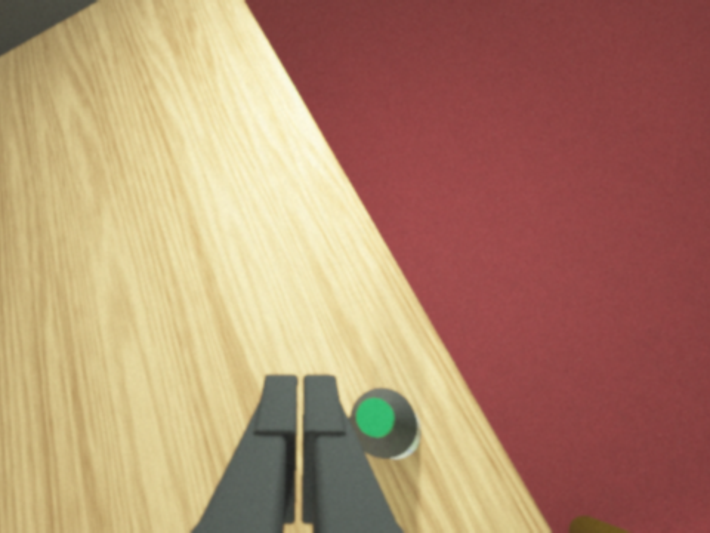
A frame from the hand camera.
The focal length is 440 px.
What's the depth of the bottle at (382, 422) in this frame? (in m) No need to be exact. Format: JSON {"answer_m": 0.36}
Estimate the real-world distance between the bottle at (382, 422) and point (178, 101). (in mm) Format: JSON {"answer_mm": 742}
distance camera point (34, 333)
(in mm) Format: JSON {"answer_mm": 676}
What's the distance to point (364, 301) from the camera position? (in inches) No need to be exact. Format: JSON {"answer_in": 24}
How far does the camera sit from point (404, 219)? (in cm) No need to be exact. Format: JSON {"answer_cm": 162}
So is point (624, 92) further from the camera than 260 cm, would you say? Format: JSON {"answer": false}
